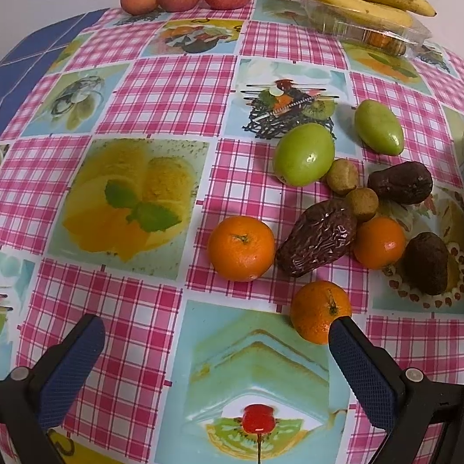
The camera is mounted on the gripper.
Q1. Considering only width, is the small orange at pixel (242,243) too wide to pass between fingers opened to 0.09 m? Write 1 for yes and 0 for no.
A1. 0

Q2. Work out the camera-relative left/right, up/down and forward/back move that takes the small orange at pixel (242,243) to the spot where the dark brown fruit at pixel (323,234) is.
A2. 0.048 m right / 0.005 m up / 0.001 m forward

